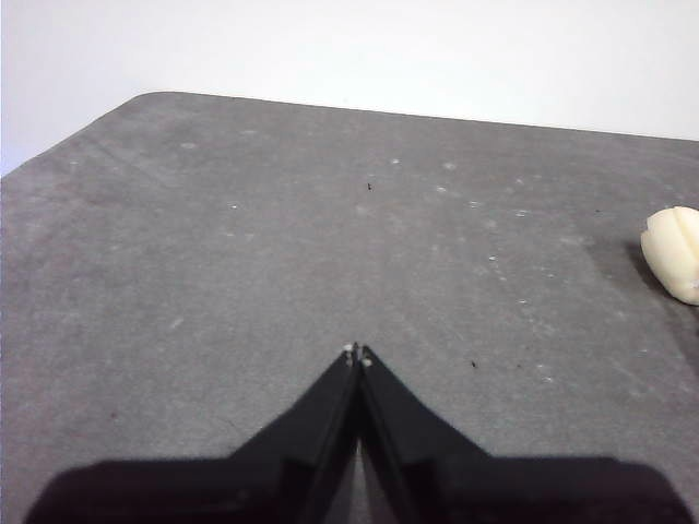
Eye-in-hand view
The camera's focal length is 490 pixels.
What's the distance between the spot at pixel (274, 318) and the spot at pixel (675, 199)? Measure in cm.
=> Roughly 47.6 centimetres
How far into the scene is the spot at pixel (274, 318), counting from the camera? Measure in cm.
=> Roughly 32.2 centimetres
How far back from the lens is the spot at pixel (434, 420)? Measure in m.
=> Roughly 0.091 metres
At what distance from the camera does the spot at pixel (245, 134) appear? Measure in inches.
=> Roughly 24.1 inches
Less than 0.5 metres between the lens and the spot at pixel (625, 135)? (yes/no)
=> No
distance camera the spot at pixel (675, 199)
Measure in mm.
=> Roughly 550 millimetres
